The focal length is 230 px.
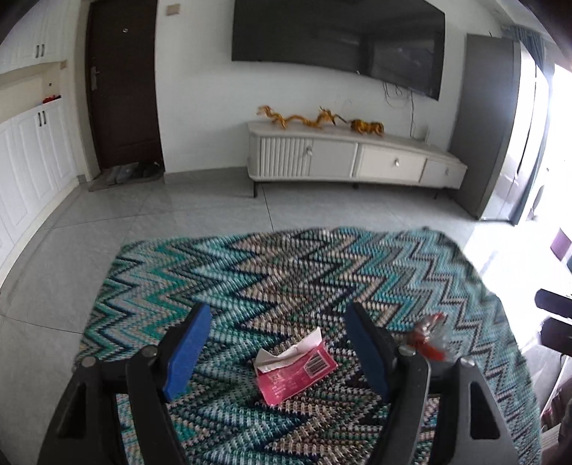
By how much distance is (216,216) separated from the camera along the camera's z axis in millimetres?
1191

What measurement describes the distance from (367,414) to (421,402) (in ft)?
0.51

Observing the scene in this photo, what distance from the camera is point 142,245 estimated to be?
0.29 m

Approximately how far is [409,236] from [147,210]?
1.36 meters

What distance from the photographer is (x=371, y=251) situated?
1.053 feet

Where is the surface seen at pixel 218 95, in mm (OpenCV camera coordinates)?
(-406, -851, 1190)

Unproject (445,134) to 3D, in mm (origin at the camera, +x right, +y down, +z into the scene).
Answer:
(1500, -939, 1614)

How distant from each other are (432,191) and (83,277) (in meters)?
2.62

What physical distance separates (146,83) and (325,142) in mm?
1617

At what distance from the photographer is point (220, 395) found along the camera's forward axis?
15.6 cm

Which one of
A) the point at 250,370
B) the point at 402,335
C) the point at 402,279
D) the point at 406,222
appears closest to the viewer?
the point at 250,370

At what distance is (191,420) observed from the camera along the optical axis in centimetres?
13.2

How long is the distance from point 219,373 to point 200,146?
148.6 cm

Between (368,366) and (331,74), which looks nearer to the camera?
(368,366)

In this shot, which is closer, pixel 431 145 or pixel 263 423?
pixel 263 423

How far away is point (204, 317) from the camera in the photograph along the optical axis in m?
0.10

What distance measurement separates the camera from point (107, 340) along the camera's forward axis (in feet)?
0.57

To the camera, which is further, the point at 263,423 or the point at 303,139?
the point at 303,139

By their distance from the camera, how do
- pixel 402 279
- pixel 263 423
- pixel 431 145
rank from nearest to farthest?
pixel 263 423 < pixel 402 279 < pixel 431 145

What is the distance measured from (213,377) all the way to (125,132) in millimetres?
2299

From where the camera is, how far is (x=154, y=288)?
0.24 meters

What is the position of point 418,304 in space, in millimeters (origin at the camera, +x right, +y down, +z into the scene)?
(171, 90, 248)

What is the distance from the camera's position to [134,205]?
4.083ft
